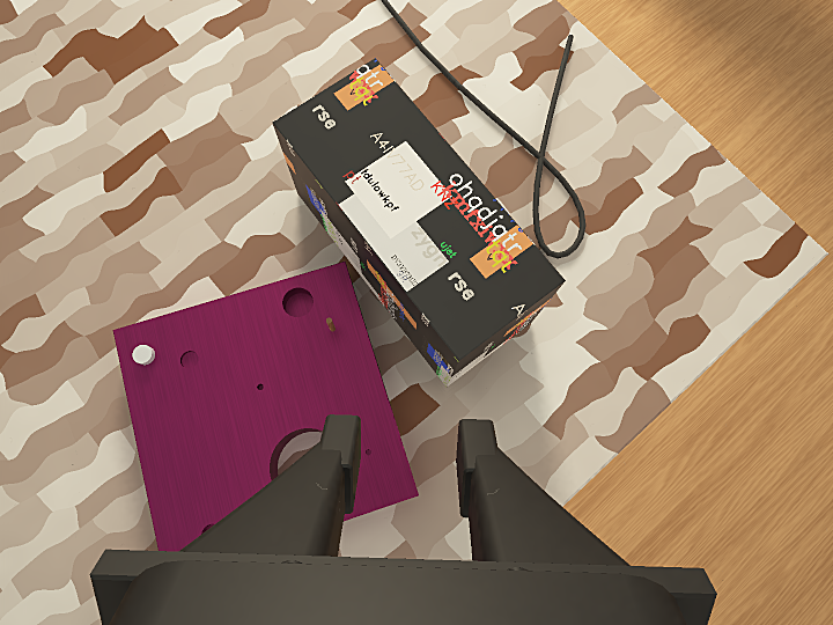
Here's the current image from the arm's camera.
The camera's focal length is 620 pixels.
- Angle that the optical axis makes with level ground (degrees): 75°
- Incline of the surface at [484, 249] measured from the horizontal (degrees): 0°
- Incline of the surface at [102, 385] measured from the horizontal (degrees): 0°
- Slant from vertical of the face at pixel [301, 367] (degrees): 90°
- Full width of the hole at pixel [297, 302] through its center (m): 0.02 meters
